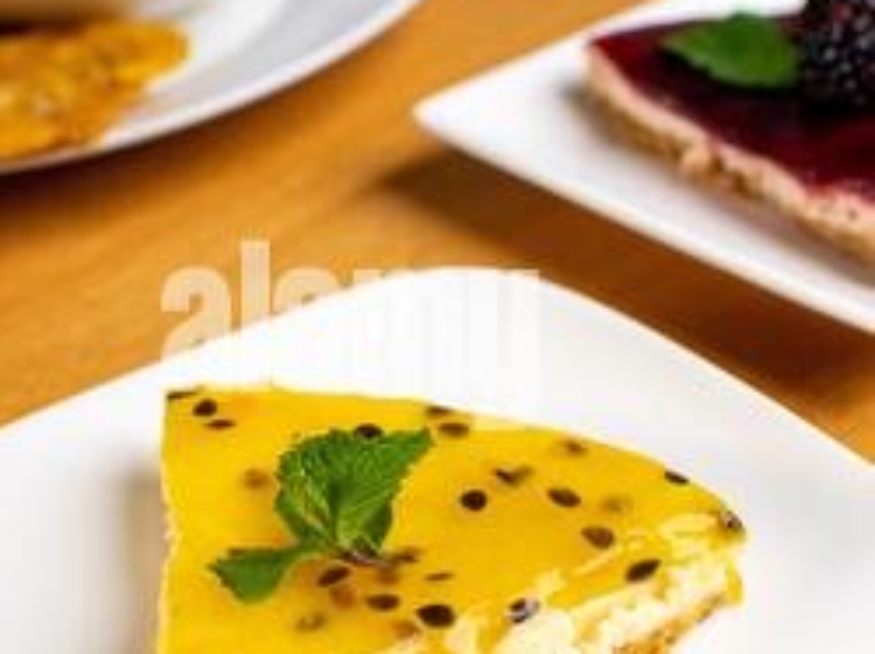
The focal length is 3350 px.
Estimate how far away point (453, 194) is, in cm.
82.5
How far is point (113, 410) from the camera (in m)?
0.693
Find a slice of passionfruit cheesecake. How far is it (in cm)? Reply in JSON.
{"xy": [390, 606], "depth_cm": 60.2}
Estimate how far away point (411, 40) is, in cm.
90.9
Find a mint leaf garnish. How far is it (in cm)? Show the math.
Position in the image: (330, 505)
Edges: (232, 589), (428, 431)
Size in the image = sqrt((428 - 232)**2 + (589 - 431)**2) = 252 px
Physical size ~ 4.7 cm
Distance = focal length * physical size / size in the image = 3350 * 4.7 / 252 = 62.5 cm
